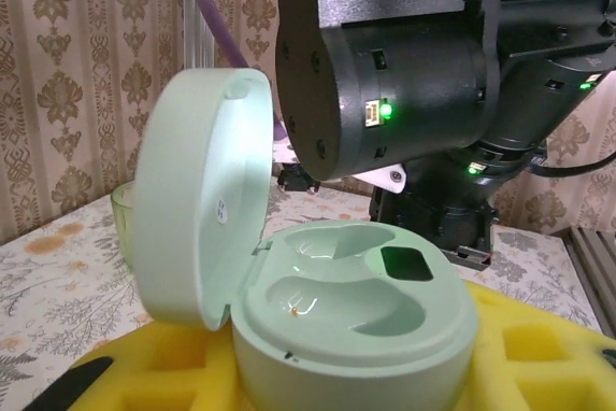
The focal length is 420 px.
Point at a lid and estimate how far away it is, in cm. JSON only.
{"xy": [201, 169], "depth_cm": 5.0}
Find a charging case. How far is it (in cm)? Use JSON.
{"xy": [352, 314], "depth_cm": 6.5}
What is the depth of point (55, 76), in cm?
55.0
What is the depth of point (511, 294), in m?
0.524
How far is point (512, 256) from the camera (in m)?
0.610
